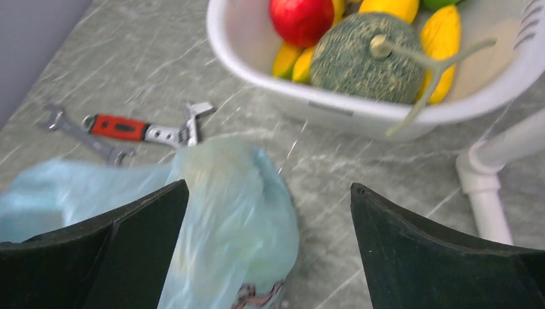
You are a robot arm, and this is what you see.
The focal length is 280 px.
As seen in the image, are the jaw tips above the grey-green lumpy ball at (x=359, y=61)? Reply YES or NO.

NO.

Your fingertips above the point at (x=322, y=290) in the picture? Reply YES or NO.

YES.

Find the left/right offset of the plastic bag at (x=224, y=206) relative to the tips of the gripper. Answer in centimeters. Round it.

To line the gripper up with the plastic bag at (x=224, y=206), it needs to move 4 centimeters to the left.

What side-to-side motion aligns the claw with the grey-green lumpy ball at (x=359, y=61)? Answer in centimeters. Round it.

The side-to-side move that centers the gripper on the grey-green lumpy ball at (x=359, y=61) is 8 centimeters to the right.

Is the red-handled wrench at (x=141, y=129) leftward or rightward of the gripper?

To bring the tool in line with the red-handled wrench at (x=141, y=129), nudge it left.

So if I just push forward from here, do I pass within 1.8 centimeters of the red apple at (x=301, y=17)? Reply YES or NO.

NO

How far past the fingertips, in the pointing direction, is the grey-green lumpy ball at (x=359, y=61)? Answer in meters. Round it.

The remaining forward travel before the fingers are even with the grey-green lumpy ball at (x=359, y=61) is 0.15 meters.

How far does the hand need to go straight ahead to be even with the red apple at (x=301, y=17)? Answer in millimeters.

The red apple at (x=301, y=17) lies ahead of the gripper tips, along the gripper axis, by 241 millimeters.

